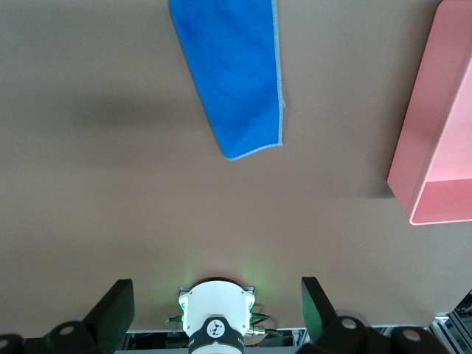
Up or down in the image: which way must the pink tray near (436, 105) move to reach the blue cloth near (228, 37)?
up

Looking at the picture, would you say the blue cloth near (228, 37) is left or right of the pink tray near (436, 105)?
left

